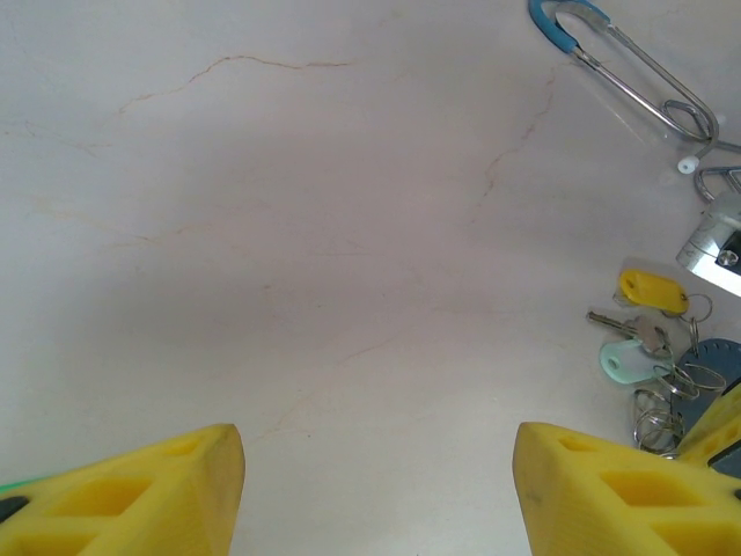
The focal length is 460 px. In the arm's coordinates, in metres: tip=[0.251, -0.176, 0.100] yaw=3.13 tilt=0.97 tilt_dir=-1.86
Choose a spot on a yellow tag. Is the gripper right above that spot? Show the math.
Yellow tag: pixel (650, 290)
Spot straight below the gripper: (294, 473)
Error right in the picture ≈ 0.198 m
Error up in the picture ≈ 0.098 m
Picture right, in the arm's axes = (cos(yaw), sin(yaw)) = (cos(3.13), sin(3.13)) = (-1.000, 0.012)
Picture up, in the arm's axes = (-sin(yaw), cos(yaw)) = (-0.012, -1.000)
Move = error right × picture right + error up × picture up = 0.198 × (-1.000, 0.012) + 0.098 × (-0.012, -1.000) = (-0.199, -0.096) m
Target = tip + move = (0.251, -0.176) + (-0.199, -0.096) = (0.052, -0.272) m
Length of the move = √((-0.199)² + (-0.096)²) = 0.221 m
Lined up (within 0.02 m)? 0.221 ≥ 0.02, so no
